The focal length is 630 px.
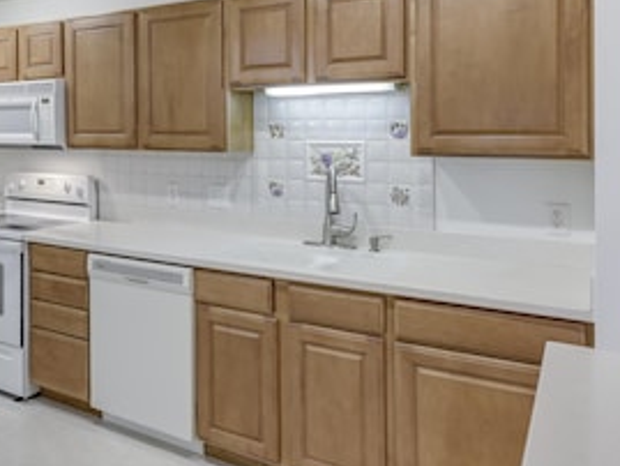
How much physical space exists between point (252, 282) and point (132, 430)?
1.06 m

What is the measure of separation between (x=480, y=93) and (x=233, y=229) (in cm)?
144

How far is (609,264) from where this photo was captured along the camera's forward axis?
7.05ft

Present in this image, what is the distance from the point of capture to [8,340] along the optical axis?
3231mm

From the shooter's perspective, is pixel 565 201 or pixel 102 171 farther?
pixel 102 171

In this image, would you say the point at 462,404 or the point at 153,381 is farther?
the point at 153,381

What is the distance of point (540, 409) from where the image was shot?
1376mm

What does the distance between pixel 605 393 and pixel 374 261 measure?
4.71ft

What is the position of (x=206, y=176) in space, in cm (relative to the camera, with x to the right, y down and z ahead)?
(-57, -31, 344)

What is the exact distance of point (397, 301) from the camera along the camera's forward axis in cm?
246

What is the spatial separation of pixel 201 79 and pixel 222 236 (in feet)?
2.72

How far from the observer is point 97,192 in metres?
3.77

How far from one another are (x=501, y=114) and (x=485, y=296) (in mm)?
663

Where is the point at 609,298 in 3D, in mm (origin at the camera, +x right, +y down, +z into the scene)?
(827, 166, 2176)

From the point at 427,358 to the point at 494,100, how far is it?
950 mm

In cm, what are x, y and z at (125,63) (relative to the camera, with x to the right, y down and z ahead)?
(-96, -89, 315)

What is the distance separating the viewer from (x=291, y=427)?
2.70m

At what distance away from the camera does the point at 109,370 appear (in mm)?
3009

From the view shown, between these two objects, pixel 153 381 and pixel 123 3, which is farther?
pixel 123 3

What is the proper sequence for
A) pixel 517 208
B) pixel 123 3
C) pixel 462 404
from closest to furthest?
pixel 462 404, pixel 517 208, pixel 123 3

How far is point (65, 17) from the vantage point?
362 cm

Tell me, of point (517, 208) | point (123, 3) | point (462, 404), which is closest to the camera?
point (462, 404)

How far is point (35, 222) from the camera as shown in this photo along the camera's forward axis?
373 cm
